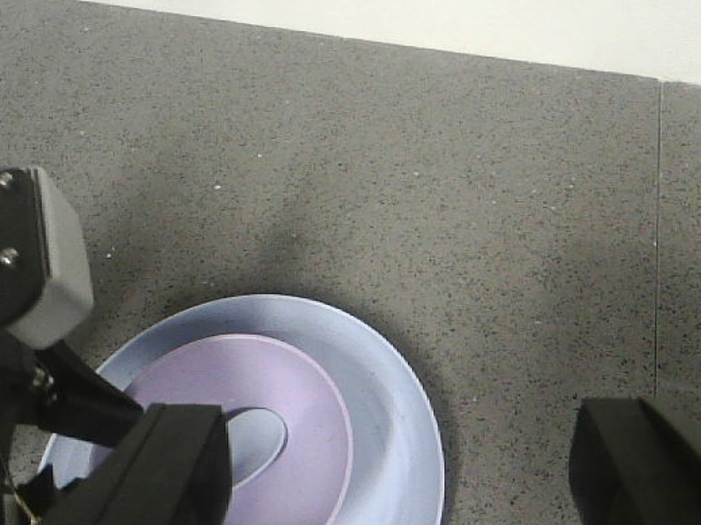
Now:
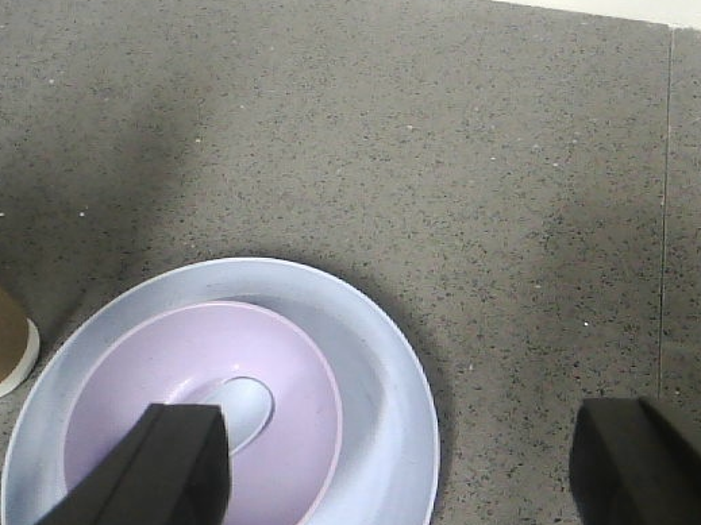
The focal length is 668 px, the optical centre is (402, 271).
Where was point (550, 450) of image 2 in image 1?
[551, 478]
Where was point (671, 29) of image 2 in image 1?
[661, 82]
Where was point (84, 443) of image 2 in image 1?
hidden
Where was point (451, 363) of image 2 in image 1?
[456, 395]
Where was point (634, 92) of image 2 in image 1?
[626, 141]
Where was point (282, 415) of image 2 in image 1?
[295, 443]
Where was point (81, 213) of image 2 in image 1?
[108, 255]
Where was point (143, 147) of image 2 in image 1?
[167, 193]
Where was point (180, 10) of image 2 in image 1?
[202, 67]
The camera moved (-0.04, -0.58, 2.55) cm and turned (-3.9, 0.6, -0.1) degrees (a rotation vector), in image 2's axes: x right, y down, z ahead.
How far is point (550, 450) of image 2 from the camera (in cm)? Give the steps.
Match in image 1: (551, 478)
Lens distortion: small
With the camera's turn undone = (551, 478) rotated by (3.9, -0.6, 0.1) degrees = (541, 429)
Parallax in y = 429 − 450 = -21 px
Pixels from centre = 429 − 271 = 158 px
Depth = (focal length × move down − pixels from centre × move ahead) ÷ parallax = (668 × (-0.58) − 158 × 2.55) ÷ (-21) = (-387.44 − 402.9) ÷ (-21) = -790.34 ÷ (-21) = 37.6 cm
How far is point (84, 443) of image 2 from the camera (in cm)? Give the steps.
Match in image 1: hidden, so can't triangulate
Estimated depth ≈ 33.2 cm
